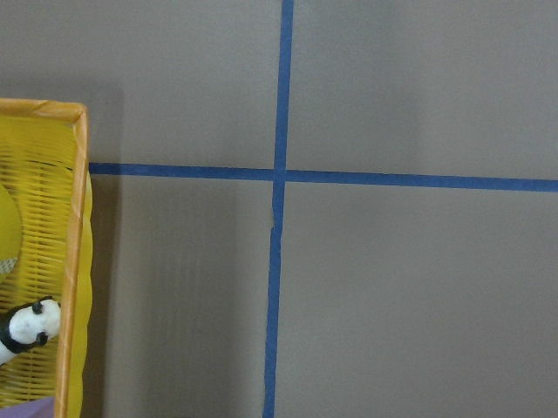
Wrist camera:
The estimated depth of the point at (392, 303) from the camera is 345 mm.
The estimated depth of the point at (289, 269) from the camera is 348 mm.
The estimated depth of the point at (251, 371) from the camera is 349 mm.
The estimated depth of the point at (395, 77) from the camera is 346 mm.
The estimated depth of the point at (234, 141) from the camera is 351 mm.
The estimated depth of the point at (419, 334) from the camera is 344 mm.
